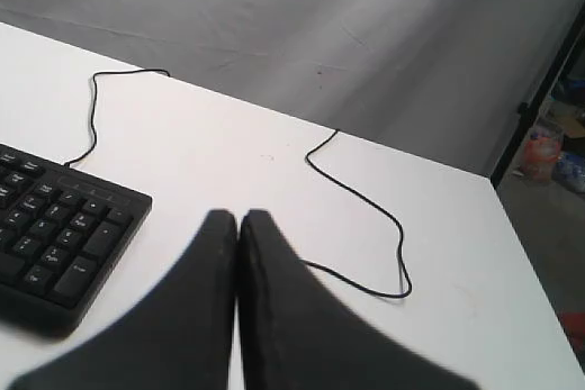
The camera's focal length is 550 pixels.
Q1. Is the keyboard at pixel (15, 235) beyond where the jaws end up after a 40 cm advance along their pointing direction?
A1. no

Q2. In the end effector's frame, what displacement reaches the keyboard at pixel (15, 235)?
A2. 13.9 cm left; 12.1 cm down; 21.5 cm forward

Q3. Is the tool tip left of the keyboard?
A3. no

